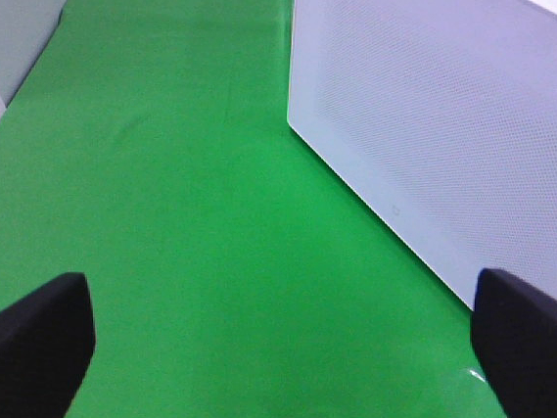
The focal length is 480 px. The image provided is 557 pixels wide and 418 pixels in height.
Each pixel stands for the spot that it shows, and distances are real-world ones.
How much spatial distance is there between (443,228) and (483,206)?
4.9cm

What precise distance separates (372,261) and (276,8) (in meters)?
0.448

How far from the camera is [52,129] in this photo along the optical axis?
0.525 metres

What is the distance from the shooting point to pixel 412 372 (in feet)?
1.170

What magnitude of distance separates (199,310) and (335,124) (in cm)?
20.4

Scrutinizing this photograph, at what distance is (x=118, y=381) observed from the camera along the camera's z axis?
35.2 centimetres

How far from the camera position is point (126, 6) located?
0.697 meters

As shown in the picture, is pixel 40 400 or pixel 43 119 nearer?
pixel 40 400

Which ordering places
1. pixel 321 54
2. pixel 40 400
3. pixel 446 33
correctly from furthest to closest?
pixel 321 54 > pixel 446 33 > pixel 40 400

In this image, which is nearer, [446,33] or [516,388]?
[516,388]

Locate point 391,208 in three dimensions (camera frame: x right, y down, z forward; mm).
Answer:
(98, -1, 421)

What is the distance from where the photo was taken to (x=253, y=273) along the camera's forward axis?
409 millimetres

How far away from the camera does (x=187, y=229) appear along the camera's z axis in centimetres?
43.8

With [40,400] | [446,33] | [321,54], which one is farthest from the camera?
[321,54]

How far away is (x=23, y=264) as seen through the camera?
414 mm

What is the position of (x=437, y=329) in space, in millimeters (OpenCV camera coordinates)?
(122, 92, 377)

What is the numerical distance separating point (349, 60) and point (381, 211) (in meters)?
0.137

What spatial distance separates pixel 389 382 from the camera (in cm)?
35.2

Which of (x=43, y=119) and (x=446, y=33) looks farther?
(x=43, y=119)

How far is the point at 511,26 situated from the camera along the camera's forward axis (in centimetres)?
25.8

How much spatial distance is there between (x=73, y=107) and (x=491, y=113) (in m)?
0.448

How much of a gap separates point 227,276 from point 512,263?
0.215 meters

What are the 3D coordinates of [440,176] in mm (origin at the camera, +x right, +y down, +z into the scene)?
(119, -24, 352)
